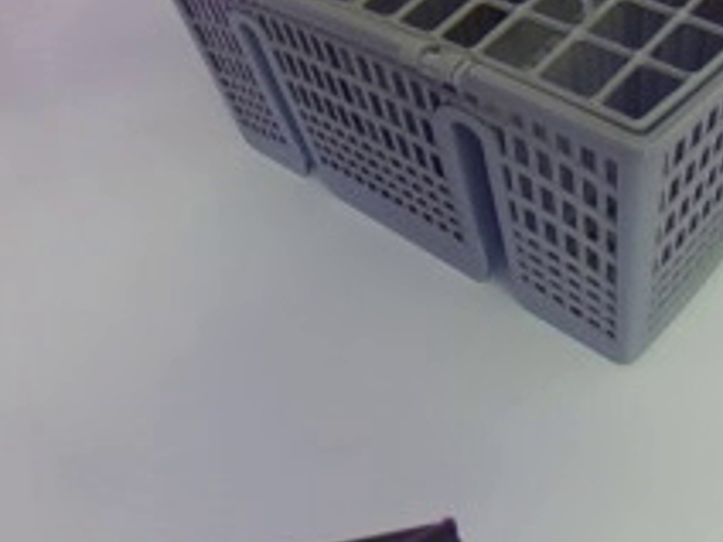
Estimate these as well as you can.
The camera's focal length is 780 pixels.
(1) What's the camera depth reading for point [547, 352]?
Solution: about 26.2 centimeters
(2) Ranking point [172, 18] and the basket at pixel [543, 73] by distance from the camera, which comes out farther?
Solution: point [172, 18]
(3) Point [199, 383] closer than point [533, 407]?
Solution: no
